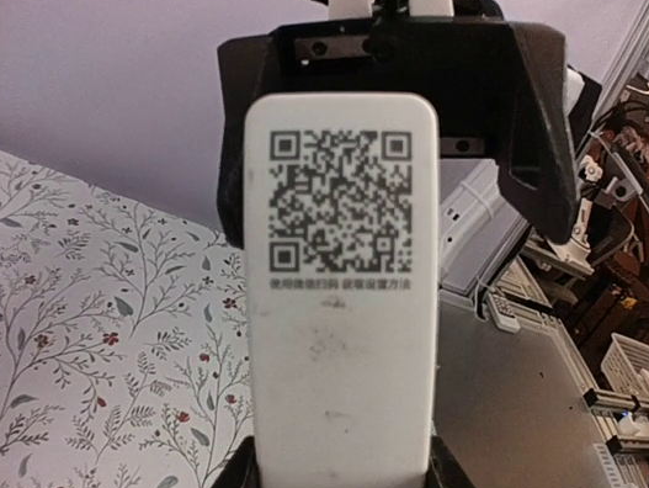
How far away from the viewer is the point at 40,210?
0.496m

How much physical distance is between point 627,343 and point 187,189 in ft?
4.073

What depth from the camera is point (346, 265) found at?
2.89 inches

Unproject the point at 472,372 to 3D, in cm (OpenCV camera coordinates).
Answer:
(22.3, 19.6, 59.0)

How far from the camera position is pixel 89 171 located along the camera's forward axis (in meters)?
0.631

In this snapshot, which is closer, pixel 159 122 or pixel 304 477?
pixel 304 477

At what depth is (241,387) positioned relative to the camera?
42.3cm

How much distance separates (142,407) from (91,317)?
0.403 ft

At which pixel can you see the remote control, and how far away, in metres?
[342, 322], 0.075 metres

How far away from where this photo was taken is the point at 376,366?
7.5 centimetres

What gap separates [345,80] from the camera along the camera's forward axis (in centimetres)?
15.7

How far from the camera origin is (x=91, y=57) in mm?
540

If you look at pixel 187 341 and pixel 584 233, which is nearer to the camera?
pixel 187 341

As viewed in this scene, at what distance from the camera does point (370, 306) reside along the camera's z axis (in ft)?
0.243

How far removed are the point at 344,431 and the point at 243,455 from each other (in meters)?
0.025

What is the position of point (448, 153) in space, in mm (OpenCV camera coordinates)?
(52, -38, 168)

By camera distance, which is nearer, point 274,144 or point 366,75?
point 274,144

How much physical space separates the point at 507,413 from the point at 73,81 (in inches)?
33.10
